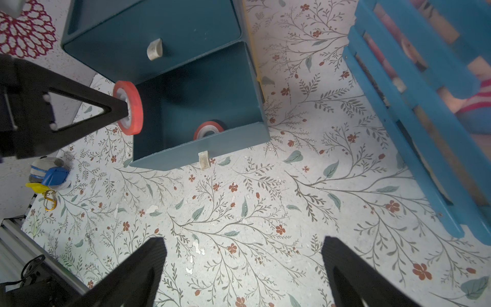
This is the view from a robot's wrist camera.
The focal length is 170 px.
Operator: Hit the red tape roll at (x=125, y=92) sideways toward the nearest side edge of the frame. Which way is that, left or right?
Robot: Left
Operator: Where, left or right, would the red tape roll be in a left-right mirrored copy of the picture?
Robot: Right
